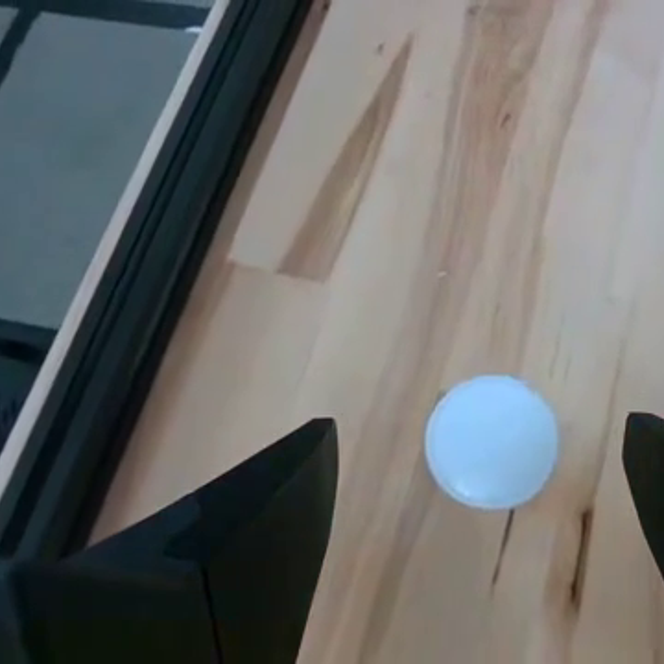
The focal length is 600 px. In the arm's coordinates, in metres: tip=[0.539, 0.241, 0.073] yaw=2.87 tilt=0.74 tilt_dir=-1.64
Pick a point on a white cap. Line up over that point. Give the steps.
White cap: pixel (493, 443)
Spot straight below the gripper: (479, 445)
Error right in the picture ≈ 0.003 m
Error up in the picture ≈ 0.001 m
Picture right, in the arm's axes = (cos(yaw), sin(yaw)) = (cos(2.87), sin(2.87)) = (-0.963, 0.268)
Picture up, in the arm's axes = (-sin(yaw), cos(yaw)) = (-0.268, -0.963)
Move = error right · picture right + error up · picture up = 0.003 · (-0.963, 0.268) + 0.001 · (-0.268, -0.963) = (-0.003, 0.000) m
New position = tip + move = (0.539, 0.241) + (-0.003, 0.000) = (0.536, 0.241) m
Length of the move = √((-0.003)² + 0.000²) = 0.003 m
Already lined up (within 0.02 m)? 0.003 < 0.02, so yes
